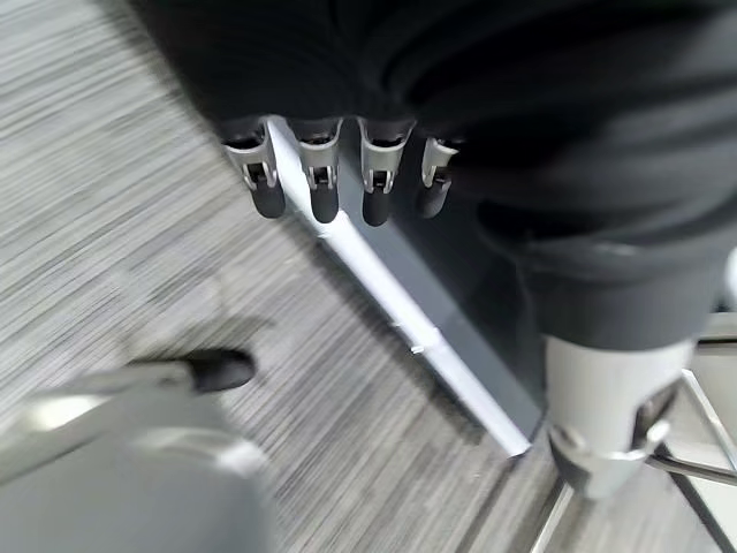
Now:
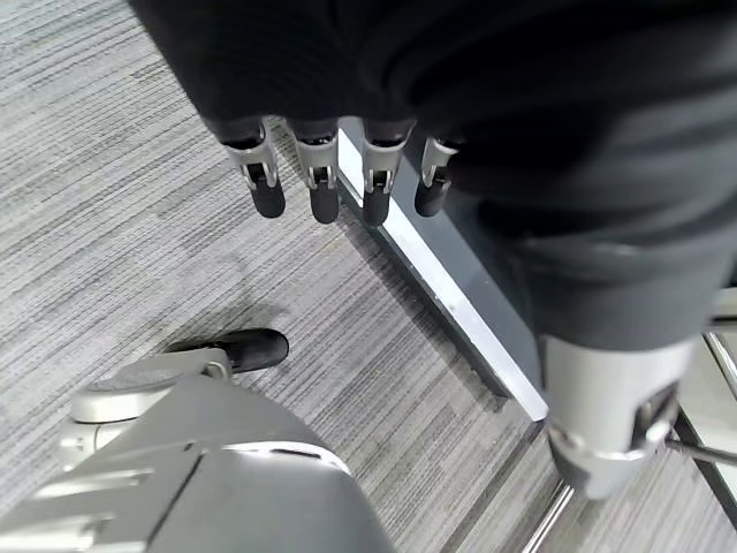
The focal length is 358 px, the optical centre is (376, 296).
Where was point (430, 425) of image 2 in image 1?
[413, 464]
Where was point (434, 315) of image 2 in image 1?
[412, 352]
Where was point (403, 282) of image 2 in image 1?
[380, 321]
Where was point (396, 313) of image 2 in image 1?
[374, 352]
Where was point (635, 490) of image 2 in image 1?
[614, 509]
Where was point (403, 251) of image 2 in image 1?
[379, 296]
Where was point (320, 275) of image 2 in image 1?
[296, 320]
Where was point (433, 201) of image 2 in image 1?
on the gripper
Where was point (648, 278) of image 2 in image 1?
on the gripper
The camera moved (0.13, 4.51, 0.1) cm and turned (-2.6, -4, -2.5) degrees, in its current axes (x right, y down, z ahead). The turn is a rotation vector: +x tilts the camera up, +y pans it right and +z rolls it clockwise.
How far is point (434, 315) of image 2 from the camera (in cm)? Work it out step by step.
Same point in image 1: (412, 352)
Lens distortion: small
Without the rotation = (412, 352) rotated by (2.6, 4, 2.5) degrees = (435, 338)
Disparity in y = 338 - 315 = 23 px
Pixels from centre = 338 - 296 = 42 px
Depth = (focal length * move down - pixels from centre * move ahead) / disparity = (358 * 4.51 - 42 * 0.1) / 23 = (1614.58 - 4.2) / 23 = 1610.38 / 23 = 70.0 cm
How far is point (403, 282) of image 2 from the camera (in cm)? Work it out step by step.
Same point in image 1: (380, 321)
Lens distortion: small
Without the rotation = (380, 321) rotated by (2.6, 4, 2.5) degrees = (404, 305)
Disparity in y = 305 - 282 = 23 px
Pixels from centre = 305 - 296 = 9 px
Depth = (focal length * move down - pixels from centre * move ahead) / disparity = (358 * 4.51 - 9 * 0.1) / 23 = (1614.58 - 0.9) / 23 = 1613.68 / 23 = 70.2 cm
